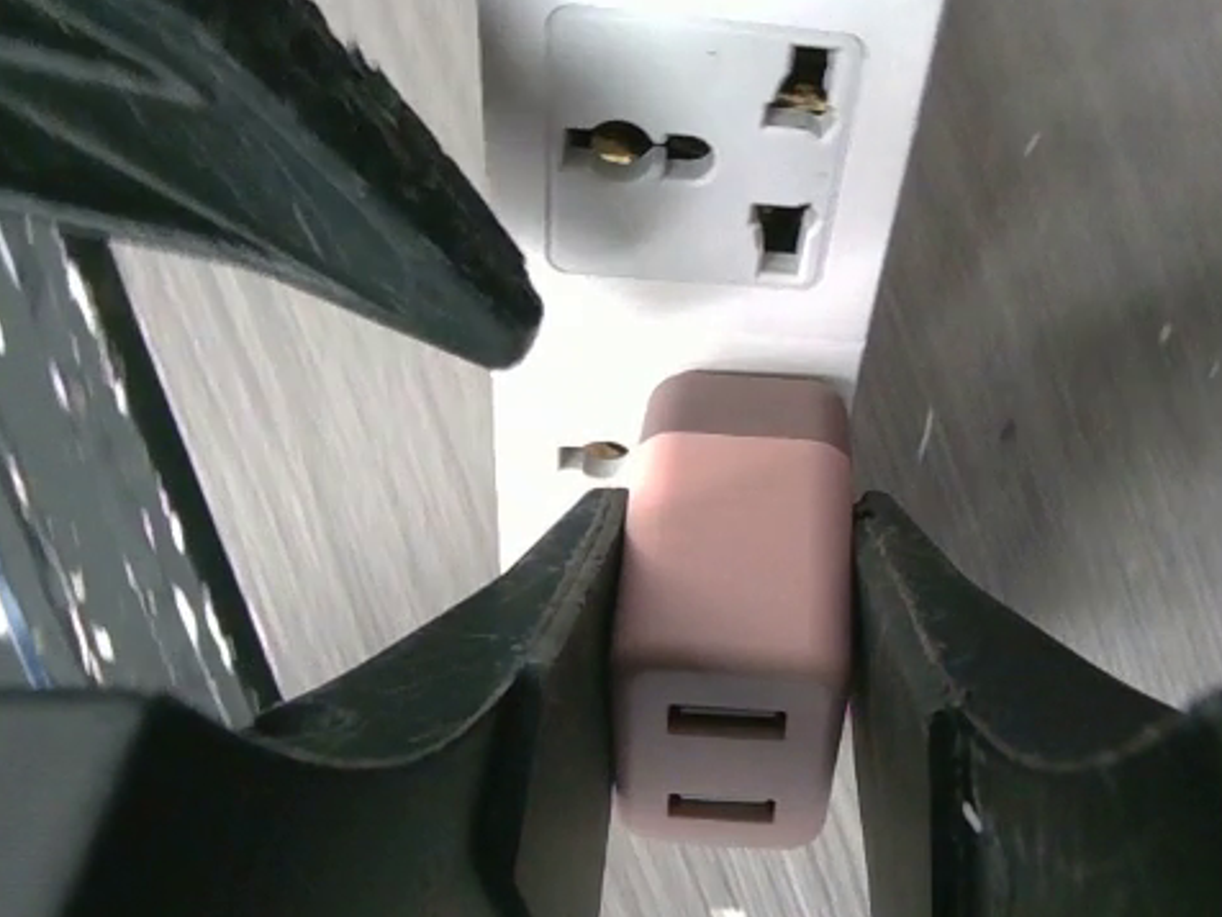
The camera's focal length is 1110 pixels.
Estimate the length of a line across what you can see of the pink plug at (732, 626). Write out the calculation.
Actual size ≈ 5.5 cm
Edges: (724, 842), (742, 375)
Size in the image = √((742 − 724)² + (842 − 375)²) = 467 px
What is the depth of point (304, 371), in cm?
26.3
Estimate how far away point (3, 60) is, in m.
0.092
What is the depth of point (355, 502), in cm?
26.5
